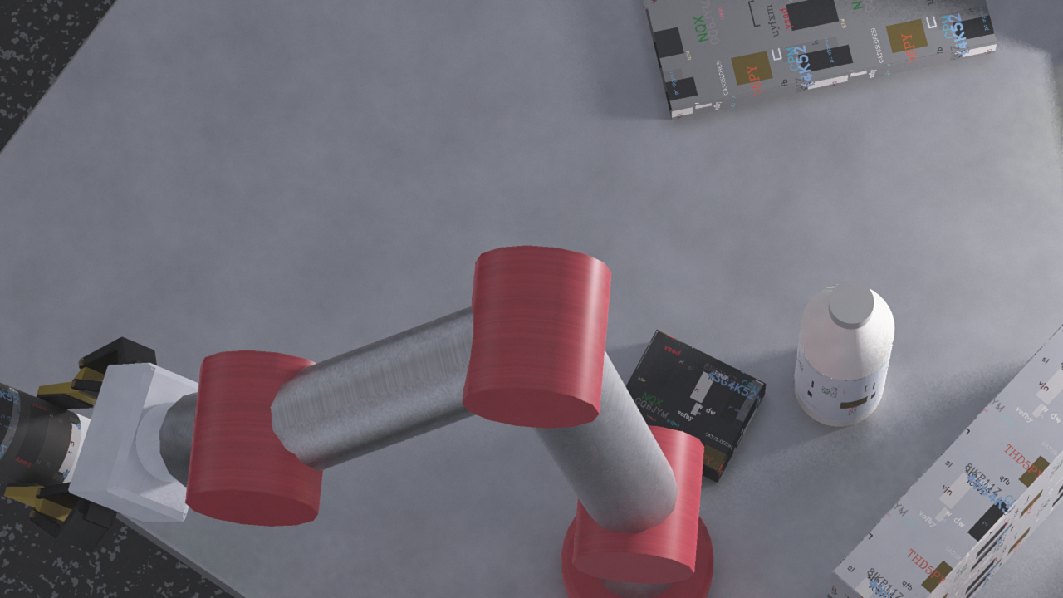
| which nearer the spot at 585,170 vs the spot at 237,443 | the spot at 237,443 |
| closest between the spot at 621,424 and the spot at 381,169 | the spot at 621,424 |
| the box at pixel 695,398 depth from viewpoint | 3.11 m |
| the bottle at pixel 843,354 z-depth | 3.00 m |
